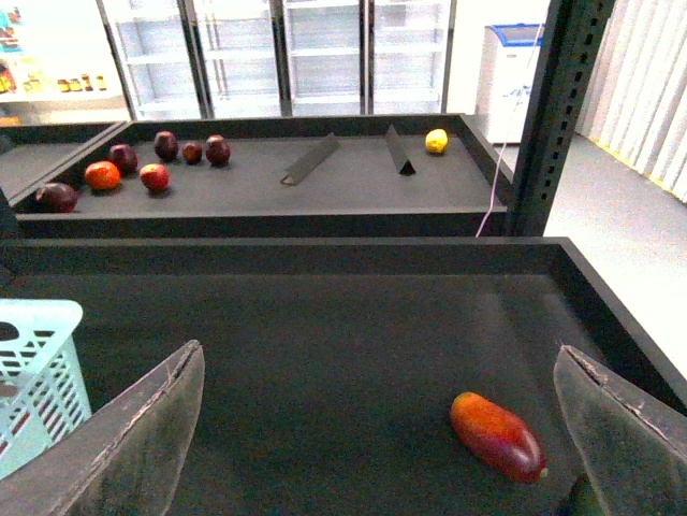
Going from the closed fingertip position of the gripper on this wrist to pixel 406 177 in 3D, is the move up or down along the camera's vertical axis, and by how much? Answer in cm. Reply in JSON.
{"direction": "up", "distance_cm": 26.1}

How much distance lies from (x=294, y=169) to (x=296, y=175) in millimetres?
27

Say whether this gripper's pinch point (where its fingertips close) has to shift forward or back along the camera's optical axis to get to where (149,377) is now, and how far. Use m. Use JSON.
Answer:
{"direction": "back", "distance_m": 0.020}

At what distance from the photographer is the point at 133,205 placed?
1.083m

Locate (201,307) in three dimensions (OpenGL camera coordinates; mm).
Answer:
(-252, -79, -757)

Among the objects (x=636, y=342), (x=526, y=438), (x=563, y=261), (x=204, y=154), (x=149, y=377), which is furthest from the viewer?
(x=204, y=154)

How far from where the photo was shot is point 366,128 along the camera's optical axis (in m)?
1.523

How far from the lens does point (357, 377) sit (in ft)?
2.017

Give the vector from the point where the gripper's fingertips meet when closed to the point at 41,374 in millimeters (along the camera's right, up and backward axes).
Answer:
(-295, -83, -301)

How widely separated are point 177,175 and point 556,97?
1.004 meters

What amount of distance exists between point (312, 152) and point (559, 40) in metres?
0.795

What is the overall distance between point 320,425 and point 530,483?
25.3 centimetres

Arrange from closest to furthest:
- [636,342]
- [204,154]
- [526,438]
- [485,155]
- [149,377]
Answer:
[149,377] → [526,438] → [636,342] → [485,155] → [204,154]

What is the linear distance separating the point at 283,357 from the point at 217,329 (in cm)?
13.5

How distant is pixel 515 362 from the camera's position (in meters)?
0.636

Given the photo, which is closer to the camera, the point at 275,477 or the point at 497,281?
the point at 275,477

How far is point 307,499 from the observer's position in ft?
1.540

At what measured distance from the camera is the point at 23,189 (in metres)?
1.023

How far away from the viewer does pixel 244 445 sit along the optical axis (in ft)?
1.728

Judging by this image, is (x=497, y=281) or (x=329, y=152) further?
(x=329, y=152)

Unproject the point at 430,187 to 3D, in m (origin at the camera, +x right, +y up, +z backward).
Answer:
(0.232, 0.200, -1.135)

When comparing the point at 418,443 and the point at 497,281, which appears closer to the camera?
the point at 418,443

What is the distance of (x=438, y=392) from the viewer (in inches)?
23.11

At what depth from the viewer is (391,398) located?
58.0cm

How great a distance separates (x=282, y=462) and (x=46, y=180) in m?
0.987

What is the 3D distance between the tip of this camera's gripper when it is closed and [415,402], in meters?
0.509

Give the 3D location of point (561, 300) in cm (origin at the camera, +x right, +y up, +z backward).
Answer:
(39.0, -6.7, -76.0)
